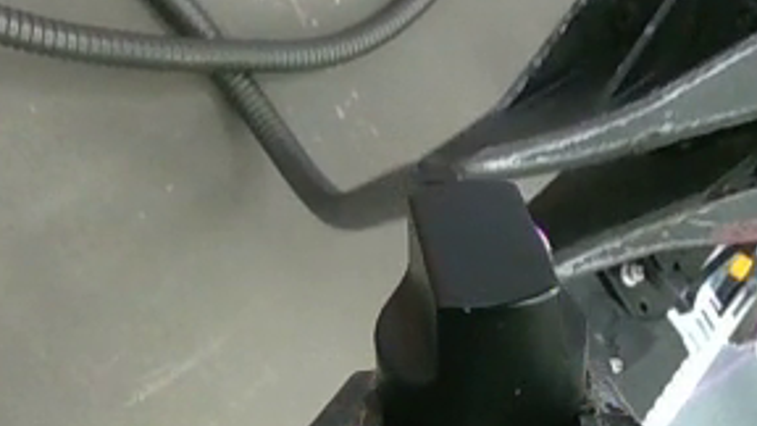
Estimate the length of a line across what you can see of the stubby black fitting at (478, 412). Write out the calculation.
Physical span ≈ 2.3 cm
Edges: (385, 412), (576, 412)
Apparent span = 576 - 385 = 191 px
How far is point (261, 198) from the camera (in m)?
0.440
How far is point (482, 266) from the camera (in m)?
0.111
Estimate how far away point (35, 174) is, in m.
0.380
